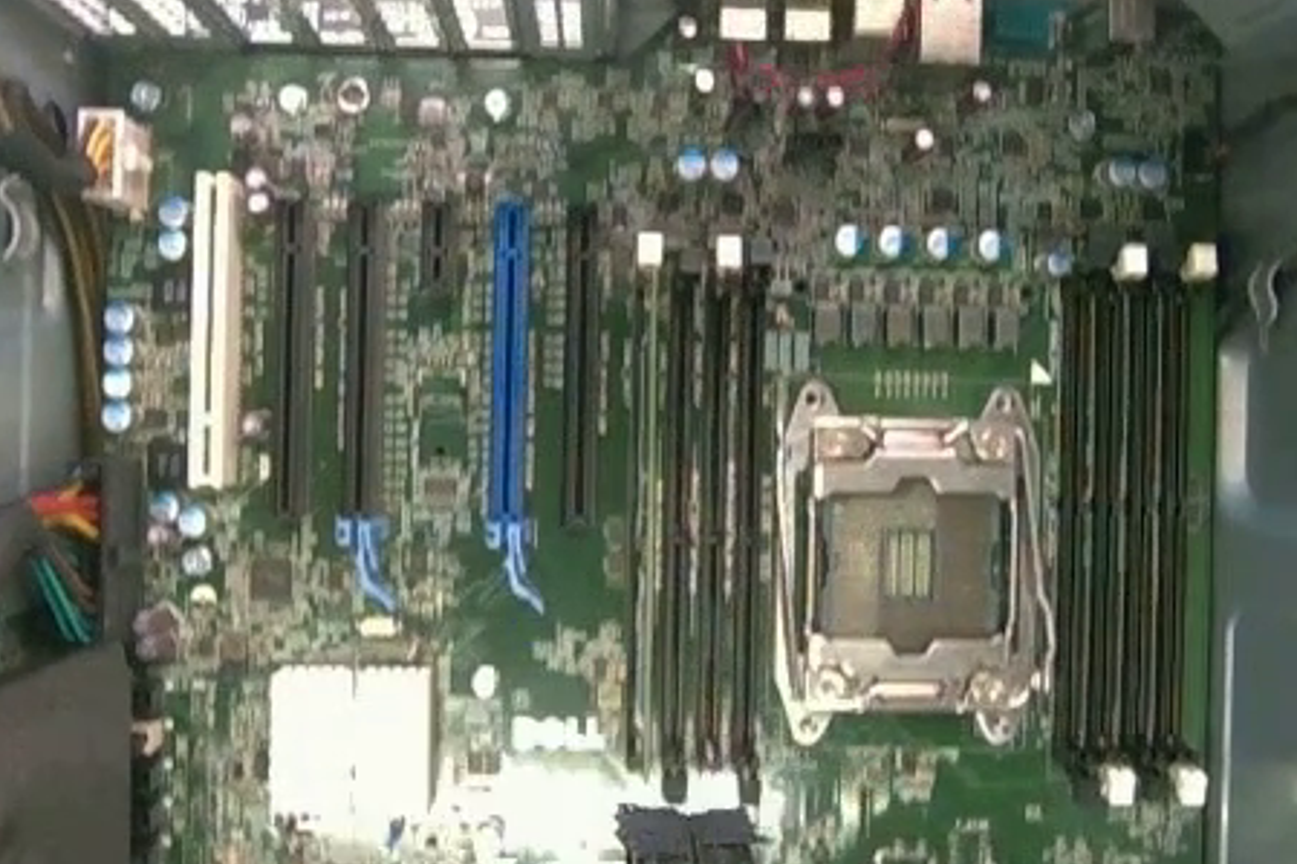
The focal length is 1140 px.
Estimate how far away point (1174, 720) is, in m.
0.33
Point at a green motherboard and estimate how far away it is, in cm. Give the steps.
Position in the image: (686, 432)
Edge pixels: (151, 538), (1205, 504)
Size in pixels = √((1205 - 151)² + (538 - 504)²) = 1055 px
True size ≈ 30.6 cm
Distance = focal length × true size / size in pixels = 1140 × 30.6 / 1055 = 33.1 cm
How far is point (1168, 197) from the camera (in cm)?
33.8
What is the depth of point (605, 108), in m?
0.33
